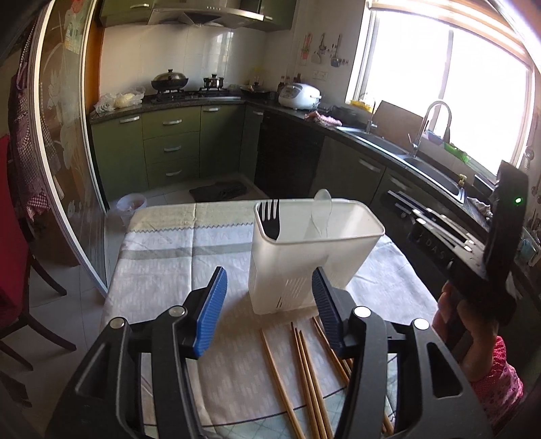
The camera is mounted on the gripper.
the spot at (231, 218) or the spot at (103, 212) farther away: the spot at (103, 212)
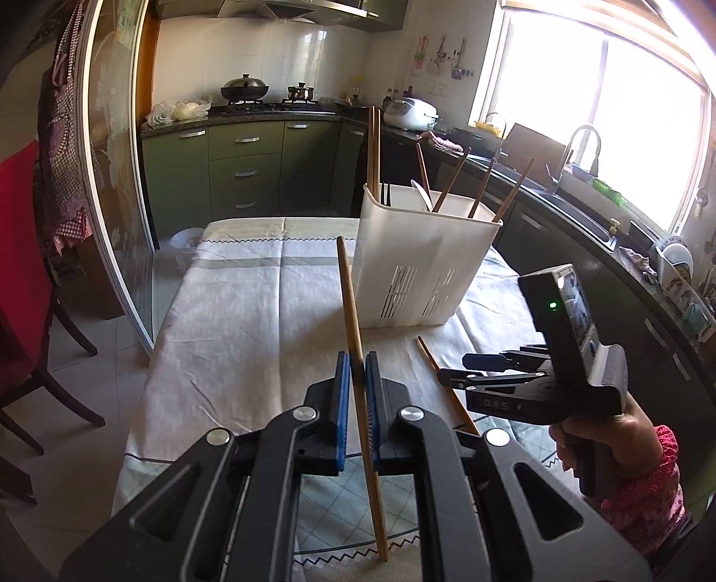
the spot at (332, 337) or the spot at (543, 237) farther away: the spot at (543, 237)
